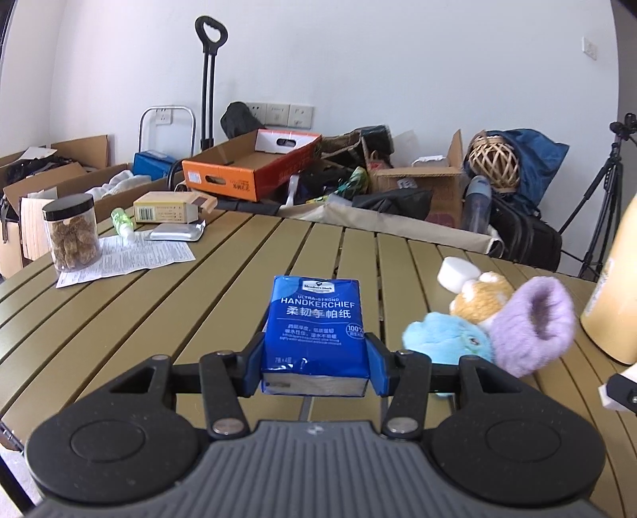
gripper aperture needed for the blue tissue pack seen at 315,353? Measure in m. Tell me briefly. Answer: About 0.048 m across.
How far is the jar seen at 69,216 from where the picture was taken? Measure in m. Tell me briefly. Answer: Roughly 0.295 m from the viewpoint.
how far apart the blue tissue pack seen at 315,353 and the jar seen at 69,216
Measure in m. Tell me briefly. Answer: They're about 0.386 m apart.
